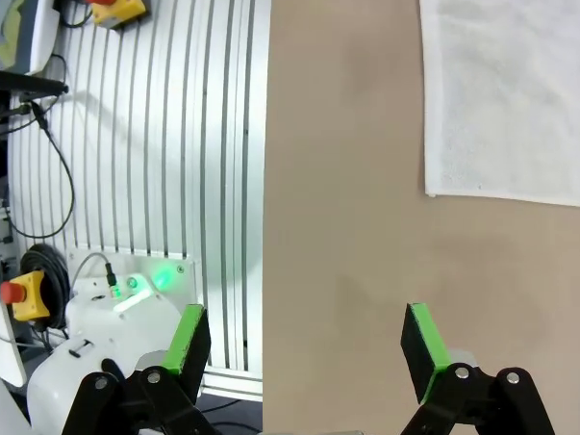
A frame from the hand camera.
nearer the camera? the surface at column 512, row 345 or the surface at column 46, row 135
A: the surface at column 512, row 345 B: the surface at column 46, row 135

A

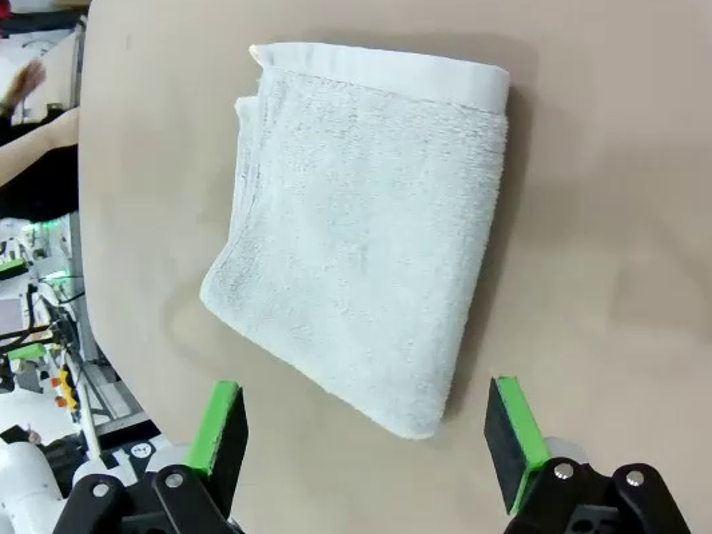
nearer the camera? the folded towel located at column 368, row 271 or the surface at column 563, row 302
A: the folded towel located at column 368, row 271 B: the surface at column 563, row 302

B

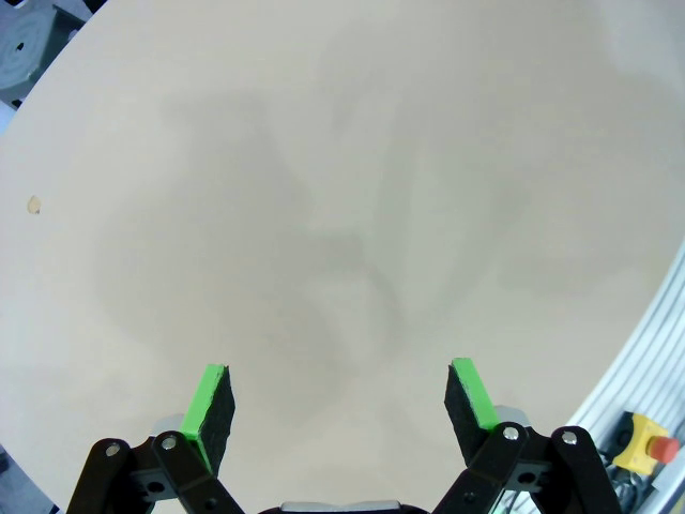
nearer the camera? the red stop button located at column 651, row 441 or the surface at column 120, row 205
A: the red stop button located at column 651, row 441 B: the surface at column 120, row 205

B

